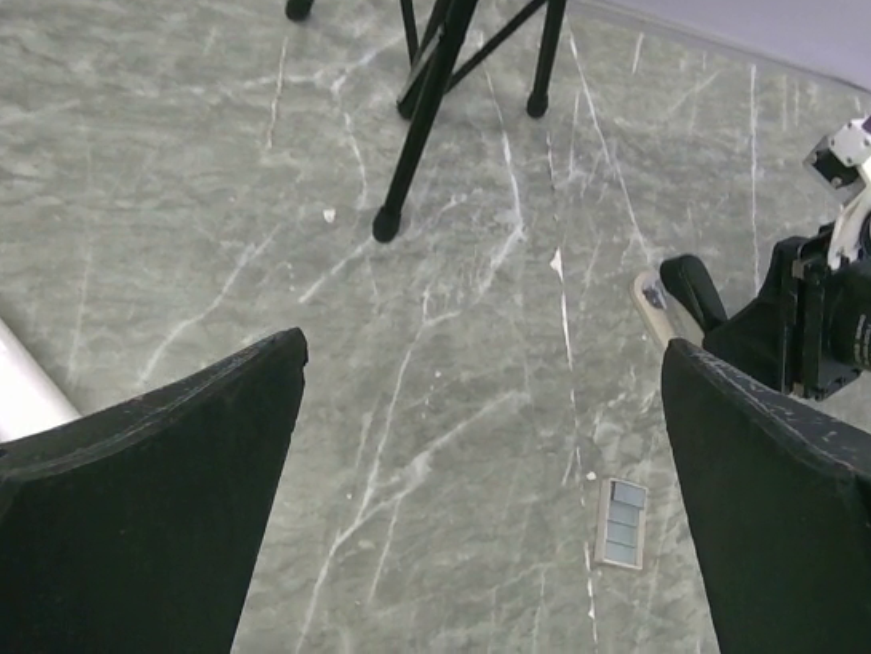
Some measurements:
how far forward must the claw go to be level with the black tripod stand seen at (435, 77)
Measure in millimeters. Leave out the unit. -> 231
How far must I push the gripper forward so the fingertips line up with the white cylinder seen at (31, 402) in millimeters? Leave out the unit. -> 62
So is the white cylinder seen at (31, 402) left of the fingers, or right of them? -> left
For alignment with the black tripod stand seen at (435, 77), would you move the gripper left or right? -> left
